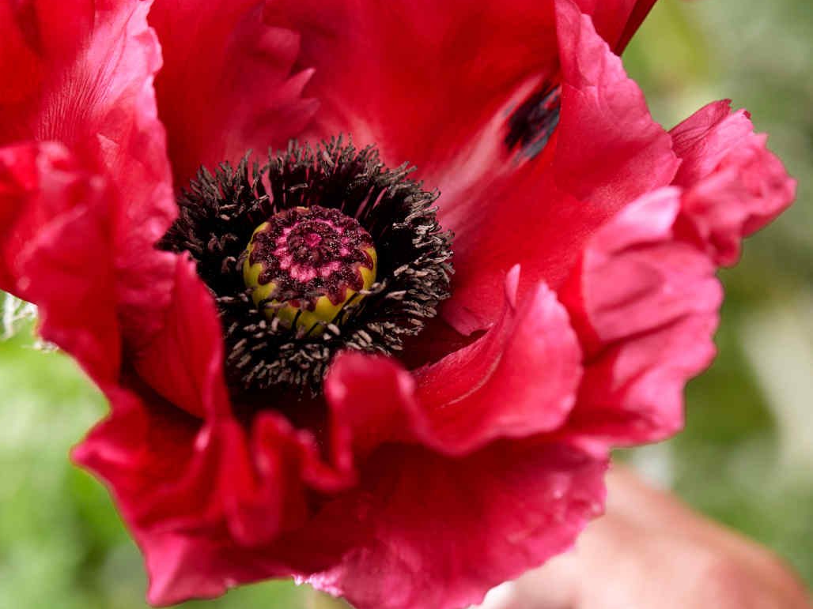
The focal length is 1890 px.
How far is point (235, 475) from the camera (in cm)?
25.0
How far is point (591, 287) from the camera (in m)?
0.257
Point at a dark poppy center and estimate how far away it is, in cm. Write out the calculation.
Location: (313, 258)
Edges: (159, 247), (450, 253)
Size in the image = √((450 − 159)² + (253 − 247)²) = 291 px
Real size ≈ 4.7 cm
Distance = focal length × real size ÷ size in the image = 1890 × 4.7 ÷ 291 = 30.5 cm
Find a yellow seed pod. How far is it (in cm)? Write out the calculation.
Location: (309, 268)
Edges: (243, 281), (377, 255)
Size in the image = √((377 − 243)² + (281 − 255)²) = 136 px
Real size ≈ 2.2 cm
Distance = focal length × real size ÷ size in the image = 1890 × 2.2 ÷ 136 = 30.6 cm
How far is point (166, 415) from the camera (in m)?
0.274
